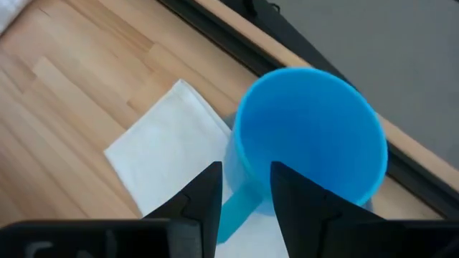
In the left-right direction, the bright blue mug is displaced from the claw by 0.052m to the right.
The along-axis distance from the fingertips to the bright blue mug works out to 0.072m.
